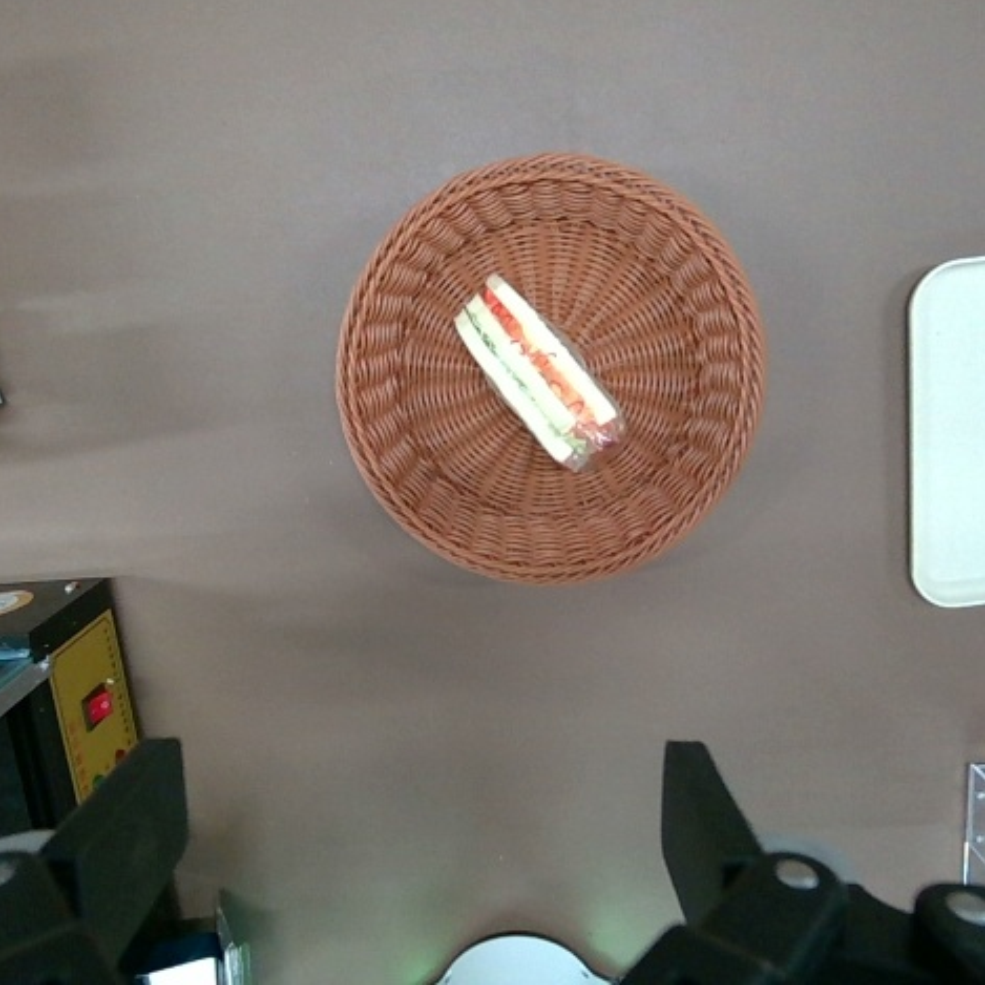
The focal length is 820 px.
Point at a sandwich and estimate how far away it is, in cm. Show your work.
Location: (538, 372)
Endpoints: (504, 398), (568, 346)
Size in the image = √((568 - 504)² + (398 - 346)²) = 82 px
Real size ≈ 5.2 cm
Depth = focal length · real size / size in the image = 820 · 5.2 / 82 = 52.0 cm
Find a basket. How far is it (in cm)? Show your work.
Location: (423, 460)
Endpoints: (551, 154), (551, 582)
Size in the image = 582 - 154 = 428 px
Real size ≈ 29.2 cm
Depth = focal length · real size / size in the image = 820 · 29.2 / 428 = 55.9 cm
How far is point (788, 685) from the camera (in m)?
0.663
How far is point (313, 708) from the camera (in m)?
0.680
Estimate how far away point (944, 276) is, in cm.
58.4
